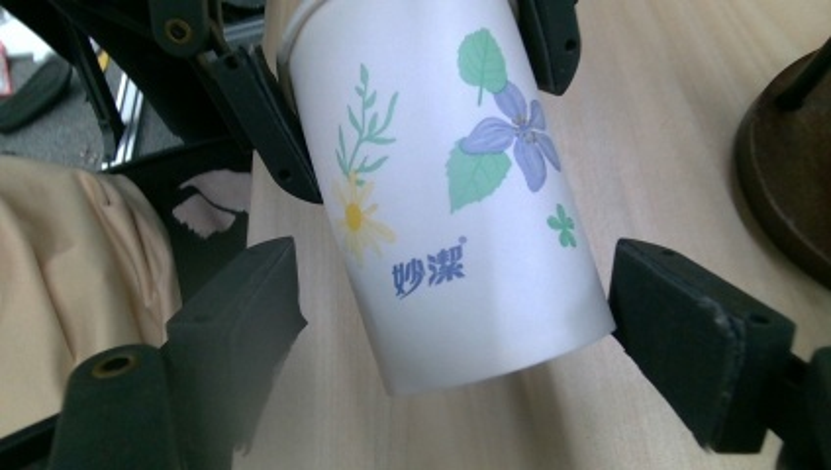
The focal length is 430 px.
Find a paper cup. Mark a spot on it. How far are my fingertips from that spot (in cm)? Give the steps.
Where the fingertips would meet: pixel (447, 267), depth ≈ 11.2 cm
Paper cup: pixel (451, 210), depth ≈ 7.7 cm
Ahead = object depth - fingertip depth = 7.7 - 11.2 = -3.5 cm
Right of the fingertips ≈ -0.2 cm
Down from the fingertips ≈ -1.3 cm
Straight-line distance = sqrt(ahead^2 + right^2 + down^2) = sqrt((-3.5)^2 + (-0.2)^2 + (-1.3)^2) = 3.7 cm
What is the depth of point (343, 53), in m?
0.084
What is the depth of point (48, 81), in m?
1.287
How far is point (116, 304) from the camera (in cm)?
22.6
